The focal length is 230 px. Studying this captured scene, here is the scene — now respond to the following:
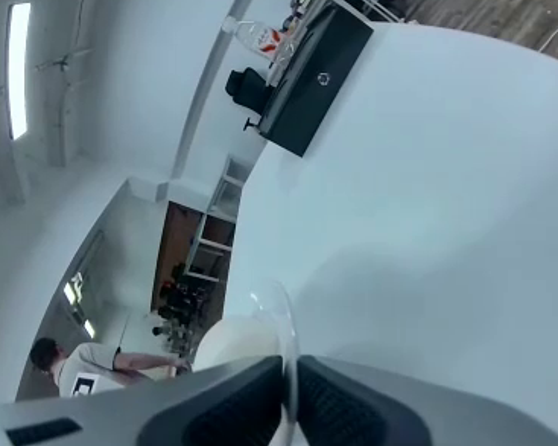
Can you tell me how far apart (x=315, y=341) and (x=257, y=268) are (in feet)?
0.707

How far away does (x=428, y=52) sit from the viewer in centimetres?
17.5

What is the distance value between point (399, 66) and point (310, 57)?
5.64 inches

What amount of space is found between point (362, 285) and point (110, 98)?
150.13 inches

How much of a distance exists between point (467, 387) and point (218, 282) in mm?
4631

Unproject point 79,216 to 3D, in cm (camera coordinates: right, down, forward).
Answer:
(-261.3, -13.2, 249.1)

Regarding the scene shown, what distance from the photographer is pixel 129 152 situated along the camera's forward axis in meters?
3.143

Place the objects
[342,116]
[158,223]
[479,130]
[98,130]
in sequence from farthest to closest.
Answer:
[158,223]
[98,130]
[342,116]
[479,130]

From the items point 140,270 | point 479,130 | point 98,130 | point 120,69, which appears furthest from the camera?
point 140,270

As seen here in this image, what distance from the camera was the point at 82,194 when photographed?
2690mm

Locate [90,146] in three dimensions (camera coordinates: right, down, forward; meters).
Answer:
(-2.935, -1.243, 2.974)

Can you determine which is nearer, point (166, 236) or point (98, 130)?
point (98, 130)

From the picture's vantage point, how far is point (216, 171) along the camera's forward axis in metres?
3.604

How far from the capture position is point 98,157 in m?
3.112

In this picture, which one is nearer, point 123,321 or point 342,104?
point 342,104

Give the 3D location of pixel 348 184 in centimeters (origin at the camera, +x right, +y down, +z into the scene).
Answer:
(7.1, -4.0, 22.9)

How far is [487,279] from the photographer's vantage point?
8.6 cm

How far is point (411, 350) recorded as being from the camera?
107 millimetres

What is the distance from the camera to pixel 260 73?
8.783ft

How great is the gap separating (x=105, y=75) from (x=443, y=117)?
376.7cm

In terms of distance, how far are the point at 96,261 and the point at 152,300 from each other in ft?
4.963

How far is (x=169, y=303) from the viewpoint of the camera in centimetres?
437.0

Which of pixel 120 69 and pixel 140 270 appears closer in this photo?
pixel 120 69
